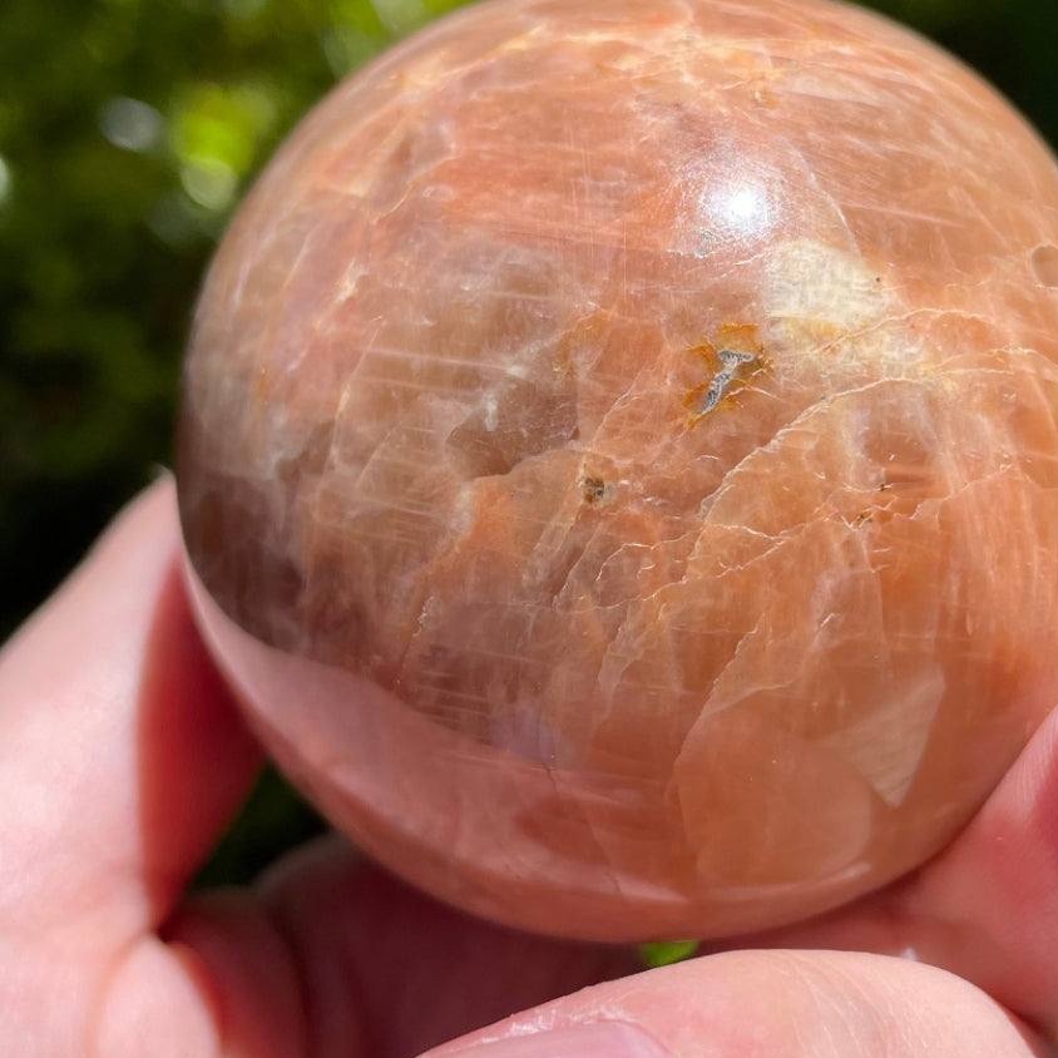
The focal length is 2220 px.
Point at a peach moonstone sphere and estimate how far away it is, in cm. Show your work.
Location: (661, 451)
Edges: (349, 834), (964, 69)
Apparent size = √((964 − 349)² + (834 − 69)²) = 982 px
Actual size ≈ 5.5 cm
Distance = focal length × actual size ÷ apparent size = 2220 × 5.5 ÷ 982 = 12.4 cm
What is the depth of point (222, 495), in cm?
13.1
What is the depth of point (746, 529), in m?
0.12
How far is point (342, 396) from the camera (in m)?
0.12
